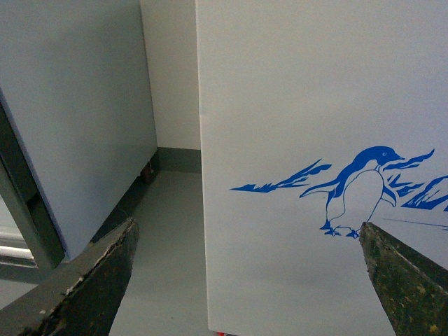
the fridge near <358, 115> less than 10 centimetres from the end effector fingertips No.
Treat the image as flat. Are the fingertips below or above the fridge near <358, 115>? Below.
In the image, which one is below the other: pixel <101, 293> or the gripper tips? Pixel <101, 293>.
